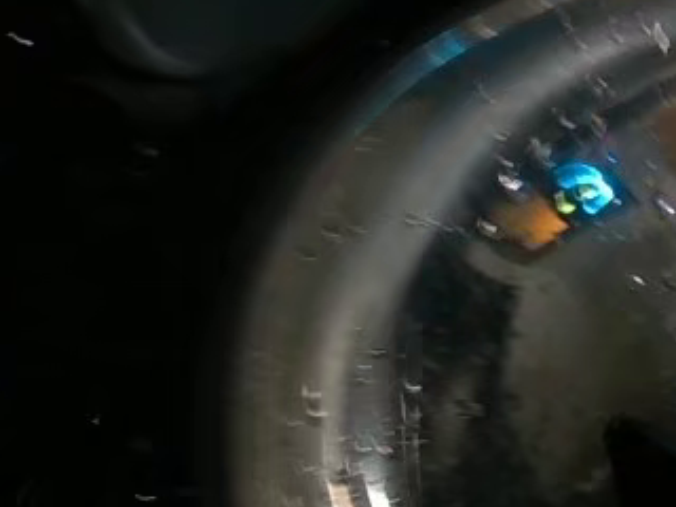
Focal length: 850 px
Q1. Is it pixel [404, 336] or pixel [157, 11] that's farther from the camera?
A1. pixel [157, 11]

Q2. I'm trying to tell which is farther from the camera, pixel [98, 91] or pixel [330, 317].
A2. pixel [98, 91]

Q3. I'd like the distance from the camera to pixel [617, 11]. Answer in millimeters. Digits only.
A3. 167

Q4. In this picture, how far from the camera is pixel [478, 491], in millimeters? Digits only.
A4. 138

